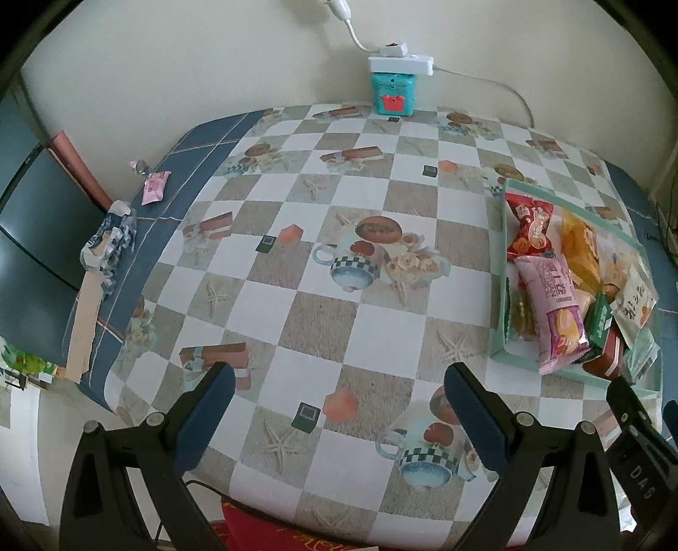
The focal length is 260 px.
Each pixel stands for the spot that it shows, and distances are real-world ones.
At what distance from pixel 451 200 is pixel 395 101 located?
0.247 metres

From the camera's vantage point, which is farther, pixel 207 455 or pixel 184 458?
pixel 207 455

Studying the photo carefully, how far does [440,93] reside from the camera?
37.9 cm

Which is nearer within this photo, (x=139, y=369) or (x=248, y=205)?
(x=139, y=369)

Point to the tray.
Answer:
[507, 343]

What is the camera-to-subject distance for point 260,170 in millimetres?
375

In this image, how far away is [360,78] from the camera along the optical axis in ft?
1.300

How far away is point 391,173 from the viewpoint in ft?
1.064

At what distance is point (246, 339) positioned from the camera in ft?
0.820

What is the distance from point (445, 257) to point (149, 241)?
44.8 centimetres

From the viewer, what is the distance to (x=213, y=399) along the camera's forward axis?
82mm

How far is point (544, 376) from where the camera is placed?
183mm

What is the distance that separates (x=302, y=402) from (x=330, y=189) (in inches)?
10.27

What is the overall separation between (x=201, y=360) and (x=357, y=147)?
36.9 centimetres

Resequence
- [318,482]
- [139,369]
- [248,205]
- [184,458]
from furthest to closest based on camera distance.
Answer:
[248,205] → [139,369] → [318,482] → [184,458]

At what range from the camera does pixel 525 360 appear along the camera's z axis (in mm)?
174

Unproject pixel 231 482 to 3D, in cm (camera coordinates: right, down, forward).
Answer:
(-10.0, 17.9, 18.1)

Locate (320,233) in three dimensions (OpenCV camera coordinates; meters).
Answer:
(-0.020, -0.067, 0.295)
